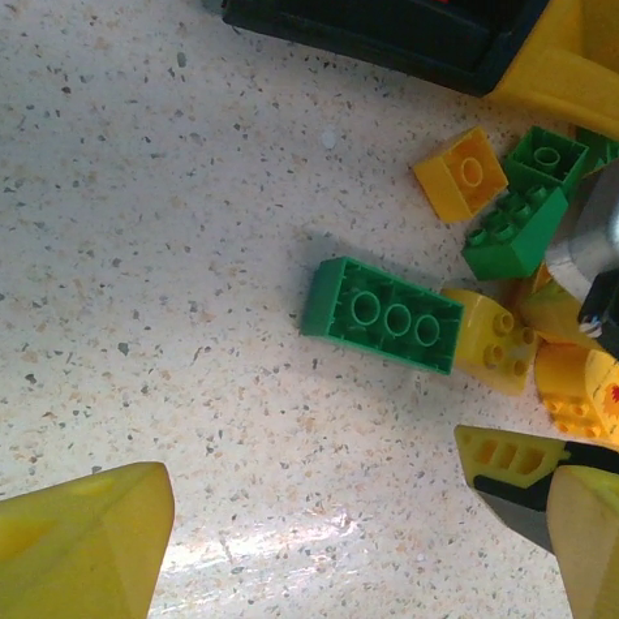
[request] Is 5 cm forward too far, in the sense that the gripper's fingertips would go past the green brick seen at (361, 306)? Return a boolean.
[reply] False
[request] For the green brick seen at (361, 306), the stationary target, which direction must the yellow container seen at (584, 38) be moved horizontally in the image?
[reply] left
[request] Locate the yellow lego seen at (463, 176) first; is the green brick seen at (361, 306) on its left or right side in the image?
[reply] left
